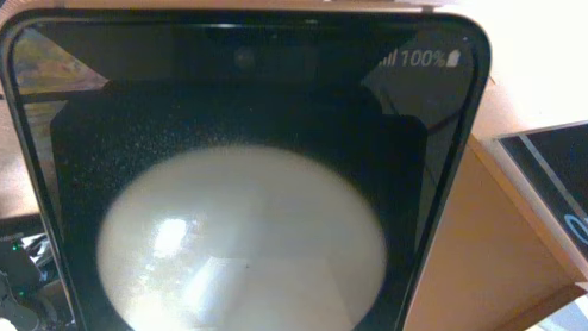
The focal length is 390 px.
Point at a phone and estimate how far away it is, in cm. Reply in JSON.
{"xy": [242, 136], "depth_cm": 6.5}
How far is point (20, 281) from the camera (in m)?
0.504
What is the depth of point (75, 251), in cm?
7.5
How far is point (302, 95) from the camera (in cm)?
6.2
